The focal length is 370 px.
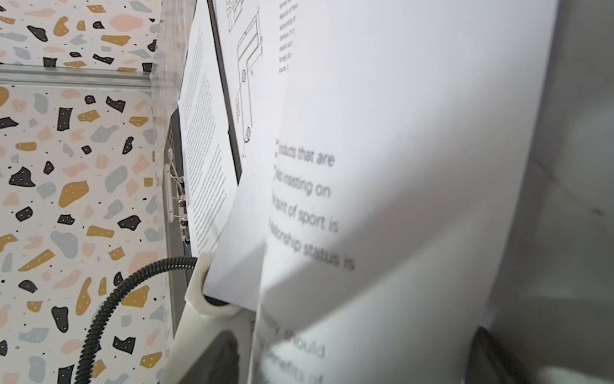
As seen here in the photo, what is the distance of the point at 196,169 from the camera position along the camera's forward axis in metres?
0.425

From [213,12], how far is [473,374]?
33.6cm

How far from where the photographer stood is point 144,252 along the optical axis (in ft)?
2.971

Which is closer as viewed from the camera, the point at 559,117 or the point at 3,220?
the point at 559,117

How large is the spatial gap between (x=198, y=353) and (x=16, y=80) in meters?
0.911

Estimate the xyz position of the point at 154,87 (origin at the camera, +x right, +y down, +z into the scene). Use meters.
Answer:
(-0.344, -0.230, 0.875)

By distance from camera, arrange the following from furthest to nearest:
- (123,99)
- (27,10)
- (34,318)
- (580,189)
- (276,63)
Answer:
(123,99) > (34,318) > (27,10) > (276,63) > (580,189)

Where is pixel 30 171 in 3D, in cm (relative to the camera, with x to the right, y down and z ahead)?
(-56.9, -4.9, 85.5)

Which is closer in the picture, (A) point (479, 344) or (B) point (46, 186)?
(A) point (479, 344)

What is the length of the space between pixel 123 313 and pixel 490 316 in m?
0.905

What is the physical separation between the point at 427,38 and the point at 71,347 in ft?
3.109

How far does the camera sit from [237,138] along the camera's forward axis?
27.8 centimetres

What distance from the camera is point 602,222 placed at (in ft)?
0.223

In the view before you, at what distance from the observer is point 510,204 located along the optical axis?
0.263 ft

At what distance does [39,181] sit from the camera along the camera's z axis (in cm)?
85.8

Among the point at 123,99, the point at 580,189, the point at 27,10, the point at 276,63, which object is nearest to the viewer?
the point at 580,189

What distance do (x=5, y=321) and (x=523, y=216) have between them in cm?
96.3

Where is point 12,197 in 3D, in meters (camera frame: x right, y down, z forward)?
(-0.586, 0.001, 0.838)

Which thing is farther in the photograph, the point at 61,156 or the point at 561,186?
the point at 61,156

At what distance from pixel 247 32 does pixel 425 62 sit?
0.203m

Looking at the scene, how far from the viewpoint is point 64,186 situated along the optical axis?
2.859 ft

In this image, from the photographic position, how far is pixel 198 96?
0.402 metres

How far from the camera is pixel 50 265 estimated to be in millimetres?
844
